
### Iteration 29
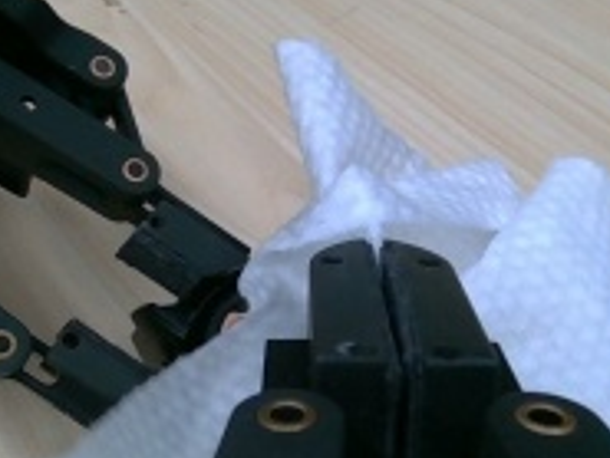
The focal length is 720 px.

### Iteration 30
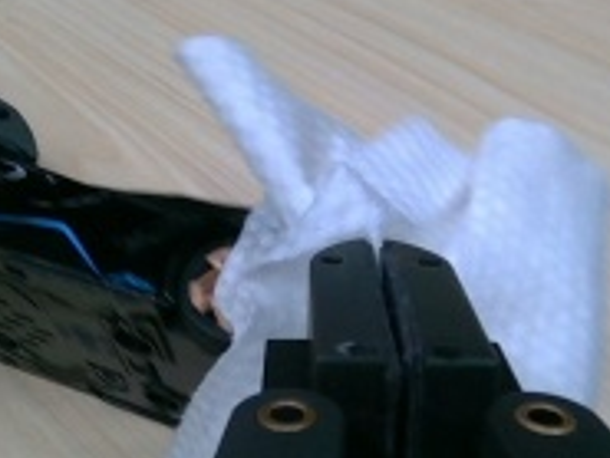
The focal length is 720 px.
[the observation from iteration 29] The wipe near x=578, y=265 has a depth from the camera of 4.8 in.
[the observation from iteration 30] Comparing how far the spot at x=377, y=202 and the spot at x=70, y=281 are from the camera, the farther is the spot at x=70, y=281.
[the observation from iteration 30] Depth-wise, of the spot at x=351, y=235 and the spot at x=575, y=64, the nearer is the spot at x=351, y=235.
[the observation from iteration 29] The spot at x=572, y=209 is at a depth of 5.0 in.
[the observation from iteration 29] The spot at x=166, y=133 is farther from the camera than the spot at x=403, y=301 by 6.5 in.
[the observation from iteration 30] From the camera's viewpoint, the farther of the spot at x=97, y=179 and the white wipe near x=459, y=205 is the spot at x=97, y=179.
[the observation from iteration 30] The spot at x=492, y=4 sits 11.2 in from the camera.
